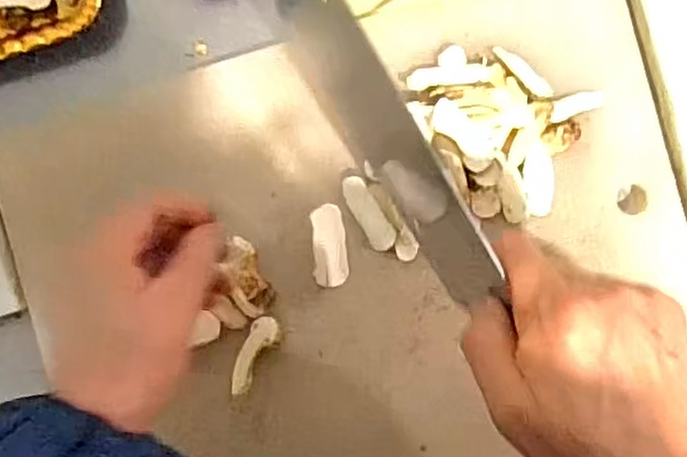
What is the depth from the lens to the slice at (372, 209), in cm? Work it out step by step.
Opposite edges: (346, 176), (390, 249)
Actual size across the line of sight ≈ 4.9 cm
Size in the image = √((390 − 346)² + (249 − 176)²) = 85 px
Focal length ≈ 680 px
Distance = focal length × actual size ÷ size in the image = 680 × 4.9 ÷ 85 = 39.2 cm
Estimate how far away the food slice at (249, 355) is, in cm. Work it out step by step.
Opposite edges: (272, 316), (235, 397)
Actual size across the line of sight ≈ 5.2 cm
Size in the image = √((272 − 235)² + (397 − 316)²) = 89 px
Distance = focal length × actual size ÷ size in the image = 680 × 5.2 ÷ 89 = 39.7 cm
